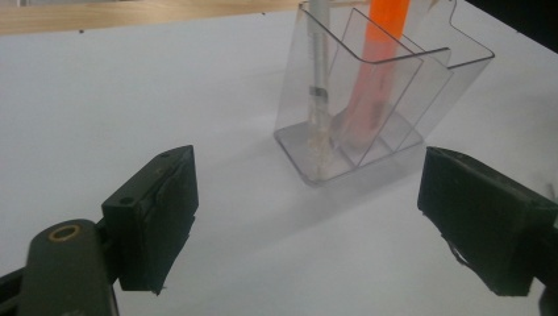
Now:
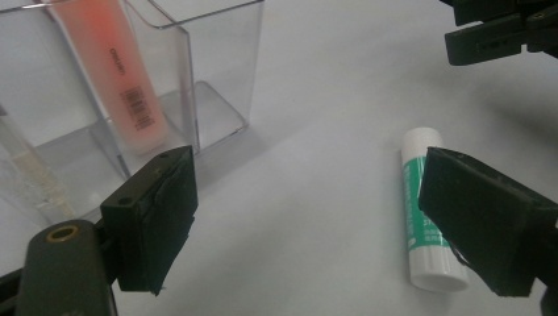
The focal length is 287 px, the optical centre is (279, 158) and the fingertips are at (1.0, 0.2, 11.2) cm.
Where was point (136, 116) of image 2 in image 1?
[373, 120]
